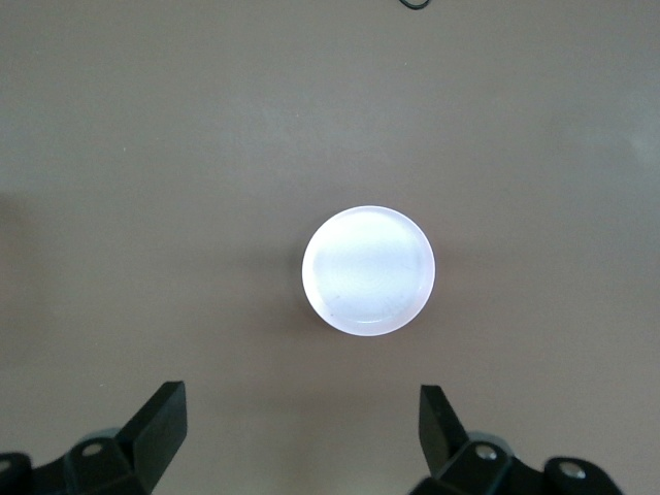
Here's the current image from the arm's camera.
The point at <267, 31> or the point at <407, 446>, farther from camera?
the point at <407, 446>
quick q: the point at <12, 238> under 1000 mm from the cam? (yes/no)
yes
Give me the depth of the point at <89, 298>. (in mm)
572 mm
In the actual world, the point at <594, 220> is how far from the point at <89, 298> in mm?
734 mm
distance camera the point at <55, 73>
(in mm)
527 mm
